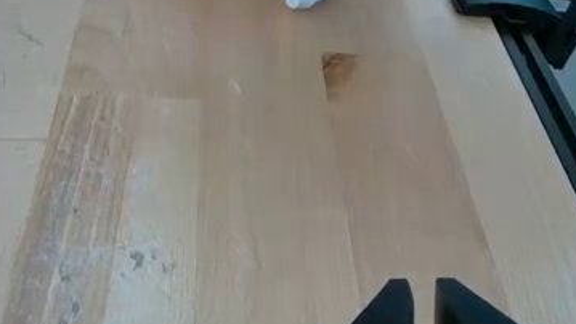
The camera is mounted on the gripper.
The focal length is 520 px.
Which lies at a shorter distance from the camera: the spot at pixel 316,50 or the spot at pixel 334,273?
The spot at pixel 334,273.
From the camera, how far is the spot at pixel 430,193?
It's roughly 18 cm from the lens.
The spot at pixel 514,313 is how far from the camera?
15 cm from the camera.
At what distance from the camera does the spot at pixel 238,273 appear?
Close to 15 cm.
